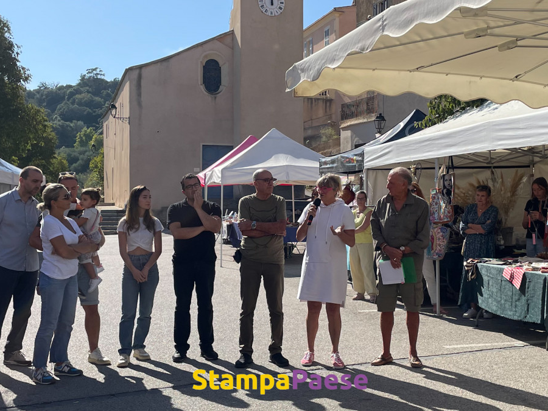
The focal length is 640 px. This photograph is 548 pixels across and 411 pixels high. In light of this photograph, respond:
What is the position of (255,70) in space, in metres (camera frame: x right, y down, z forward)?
(-0.89, -6.42, 30.57)

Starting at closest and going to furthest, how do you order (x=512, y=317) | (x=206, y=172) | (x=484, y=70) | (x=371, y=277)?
(x=484, y=70) → (x=512, y=317) → (x=371, y=277) → (x=206, y=172)

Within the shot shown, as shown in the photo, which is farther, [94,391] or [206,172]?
[206,172]

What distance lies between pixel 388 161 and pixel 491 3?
539 cm

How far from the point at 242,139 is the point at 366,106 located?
6359 millimetres

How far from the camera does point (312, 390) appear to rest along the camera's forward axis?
17.3ft

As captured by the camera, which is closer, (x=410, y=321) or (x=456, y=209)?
(x=410, y=321)

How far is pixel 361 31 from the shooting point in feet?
14.7

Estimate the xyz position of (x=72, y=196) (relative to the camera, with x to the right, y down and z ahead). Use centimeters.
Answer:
(-201, -9, 643)

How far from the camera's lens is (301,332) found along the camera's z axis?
7548 millimetres

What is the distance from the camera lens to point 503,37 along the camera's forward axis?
190 inches

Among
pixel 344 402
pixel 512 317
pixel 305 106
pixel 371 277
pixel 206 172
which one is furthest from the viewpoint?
pixel 305 106

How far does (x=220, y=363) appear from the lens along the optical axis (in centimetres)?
621

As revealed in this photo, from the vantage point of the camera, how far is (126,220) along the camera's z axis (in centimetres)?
623

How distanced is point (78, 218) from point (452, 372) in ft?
12.4

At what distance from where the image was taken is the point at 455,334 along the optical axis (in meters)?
7.41

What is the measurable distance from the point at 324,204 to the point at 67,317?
2.60m

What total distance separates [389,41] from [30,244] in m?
3.69

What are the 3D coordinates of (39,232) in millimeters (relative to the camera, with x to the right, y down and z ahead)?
(-2161, 252, 5913)

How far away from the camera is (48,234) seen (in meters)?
5.50

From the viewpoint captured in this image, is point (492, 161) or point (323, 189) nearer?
point (323, 189)

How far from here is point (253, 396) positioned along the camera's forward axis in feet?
16.9

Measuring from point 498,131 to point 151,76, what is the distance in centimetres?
2565
